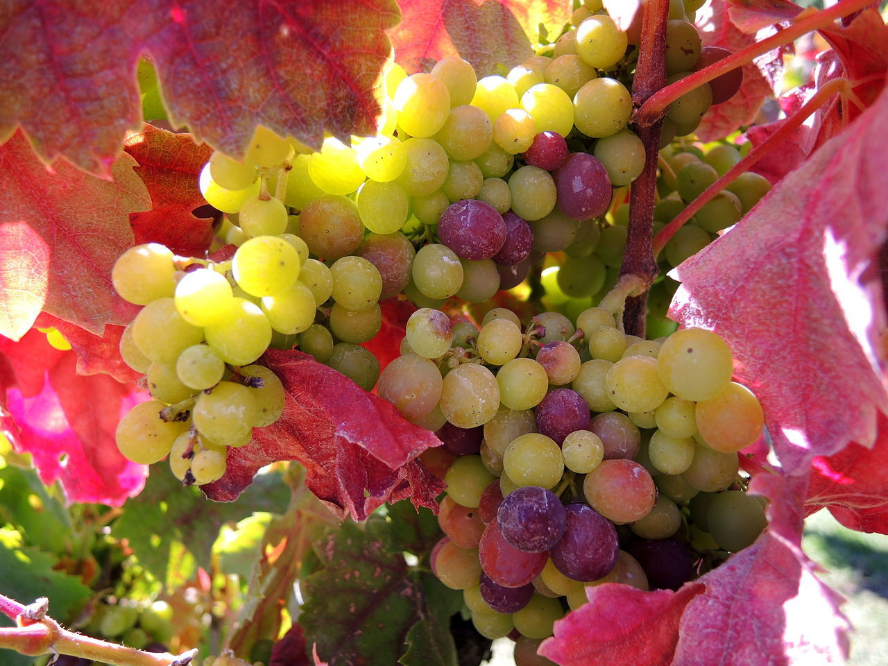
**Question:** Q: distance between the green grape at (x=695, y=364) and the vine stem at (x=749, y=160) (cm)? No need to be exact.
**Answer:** ~7 cm

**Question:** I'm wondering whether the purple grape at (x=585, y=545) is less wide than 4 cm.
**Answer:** yep

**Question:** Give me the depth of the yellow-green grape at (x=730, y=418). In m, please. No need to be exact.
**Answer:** ~0.18 m

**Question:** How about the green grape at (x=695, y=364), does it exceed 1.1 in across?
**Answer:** nope

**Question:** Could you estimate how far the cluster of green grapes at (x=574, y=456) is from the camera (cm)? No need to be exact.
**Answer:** ~19 cm

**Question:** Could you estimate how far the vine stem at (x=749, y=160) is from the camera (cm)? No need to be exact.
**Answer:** ~23 cm

